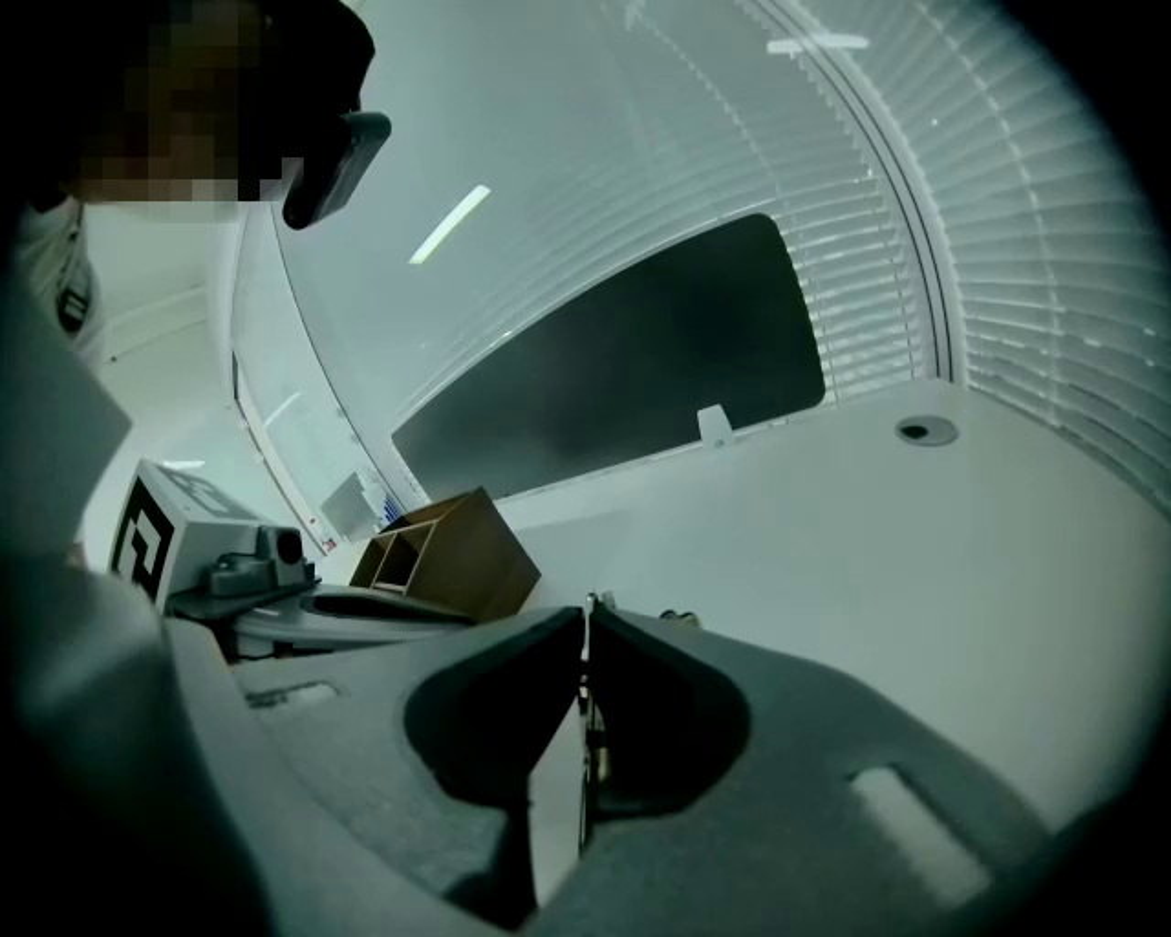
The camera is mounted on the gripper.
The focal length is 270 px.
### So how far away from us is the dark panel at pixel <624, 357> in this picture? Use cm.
36.0 centimetres

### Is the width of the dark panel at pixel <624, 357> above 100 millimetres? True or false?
true

